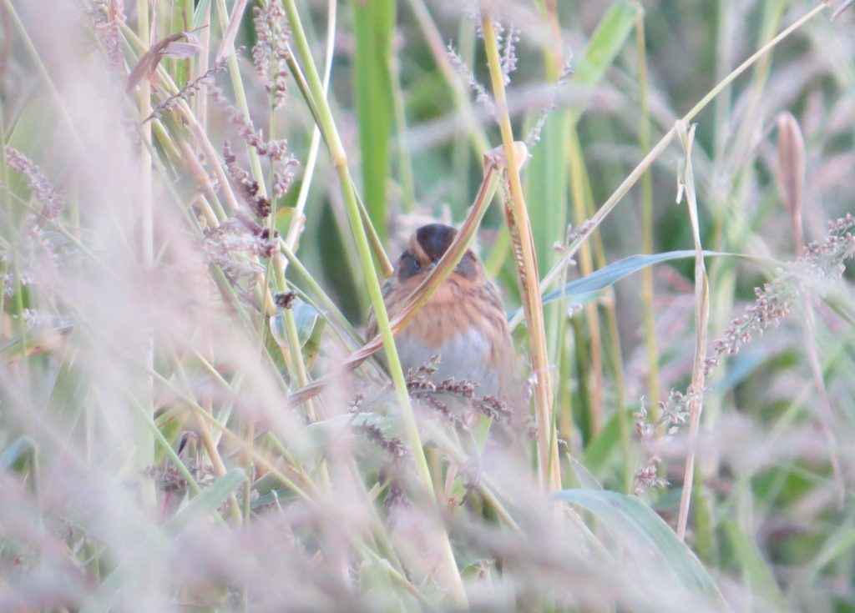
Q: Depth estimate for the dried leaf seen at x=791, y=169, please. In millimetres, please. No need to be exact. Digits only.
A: 681
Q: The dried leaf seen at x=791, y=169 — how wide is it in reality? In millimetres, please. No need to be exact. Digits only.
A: 11
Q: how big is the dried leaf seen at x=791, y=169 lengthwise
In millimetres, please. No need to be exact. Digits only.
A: 58
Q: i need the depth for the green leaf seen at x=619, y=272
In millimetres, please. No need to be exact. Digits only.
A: 661
